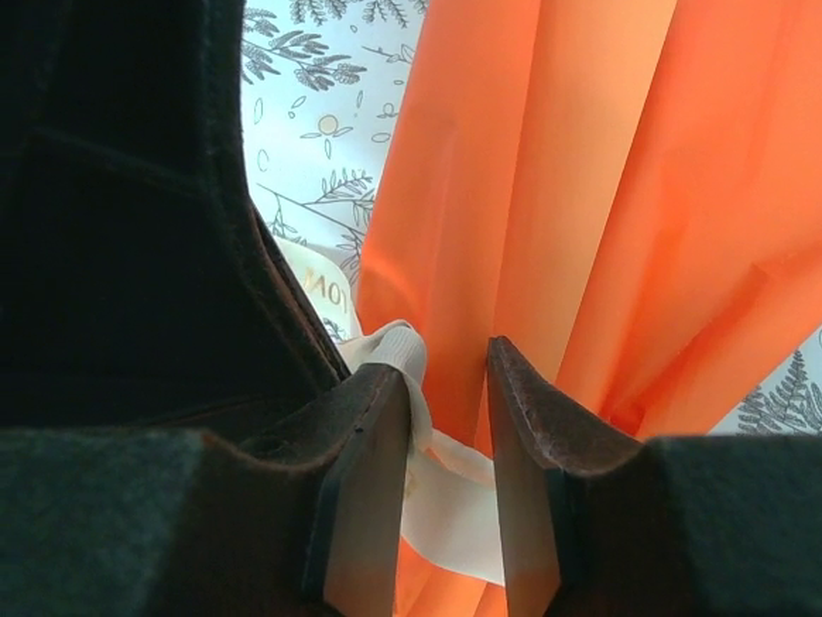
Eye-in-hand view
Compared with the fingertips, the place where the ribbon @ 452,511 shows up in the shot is lower.
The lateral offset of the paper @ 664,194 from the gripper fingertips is 73 mm right.
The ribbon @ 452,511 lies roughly 41 mm from the fingertips.
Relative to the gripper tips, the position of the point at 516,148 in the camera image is higher.
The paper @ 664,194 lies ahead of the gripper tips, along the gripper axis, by 62 mm.
